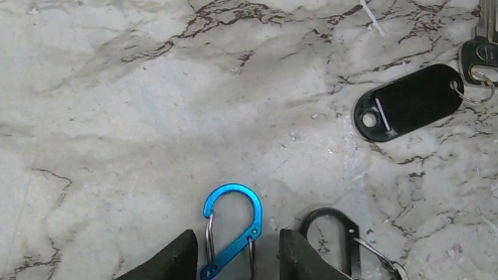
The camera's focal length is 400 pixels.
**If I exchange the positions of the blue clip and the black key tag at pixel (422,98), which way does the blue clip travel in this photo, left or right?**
Right.

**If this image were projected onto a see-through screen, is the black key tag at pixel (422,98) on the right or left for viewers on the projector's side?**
Right.

